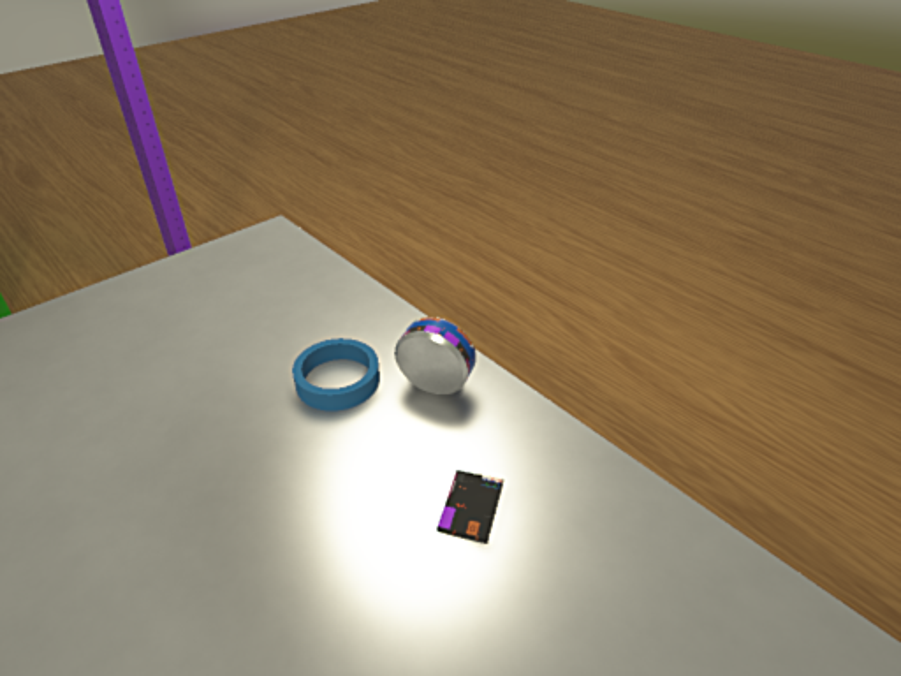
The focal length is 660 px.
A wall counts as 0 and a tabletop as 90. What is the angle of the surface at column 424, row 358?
0 degrees
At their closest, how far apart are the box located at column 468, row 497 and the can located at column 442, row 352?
10.0 centimetres
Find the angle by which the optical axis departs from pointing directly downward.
51 degrees
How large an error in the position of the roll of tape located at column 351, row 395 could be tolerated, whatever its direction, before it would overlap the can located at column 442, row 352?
2.2 centimetres
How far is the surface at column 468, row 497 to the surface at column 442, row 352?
15.3 centimetres
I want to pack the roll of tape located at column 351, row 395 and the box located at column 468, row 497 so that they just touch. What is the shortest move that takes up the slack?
14.2 centimetres
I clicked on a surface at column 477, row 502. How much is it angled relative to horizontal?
0 degrees
